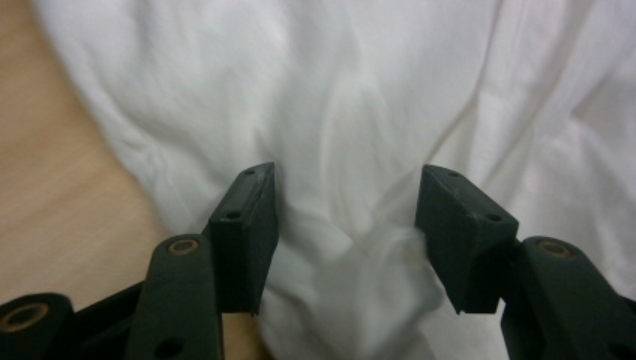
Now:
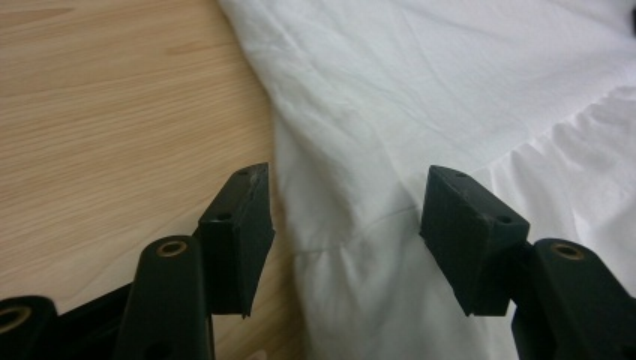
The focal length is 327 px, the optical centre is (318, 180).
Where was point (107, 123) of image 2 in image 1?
out of view
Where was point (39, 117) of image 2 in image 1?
out of view
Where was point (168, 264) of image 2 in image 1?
on the gripper
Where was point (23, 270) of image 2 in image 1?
out of view
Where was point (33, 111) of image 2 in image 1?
out of view
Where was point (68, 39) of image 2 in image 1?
out of view
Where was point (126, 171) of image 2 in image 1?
out of view
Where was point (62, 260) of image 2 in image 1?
out of view
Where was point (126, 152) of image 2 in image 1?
out of view
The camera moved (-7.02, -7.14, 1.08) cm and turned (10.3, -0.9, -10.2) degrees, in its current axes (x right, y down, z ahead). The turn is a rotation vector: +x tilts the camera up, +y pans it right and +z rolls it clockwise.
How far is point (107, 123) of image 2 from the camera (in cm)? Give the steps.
Match in image 1: out of view, so can't triangulate
Depth by eye ≈ 14.9 cm
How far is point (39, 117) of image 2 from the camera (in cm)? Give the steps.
Match in image 1: out of view, so can't triangulate
Depth by eye ≈ 14.5 cm
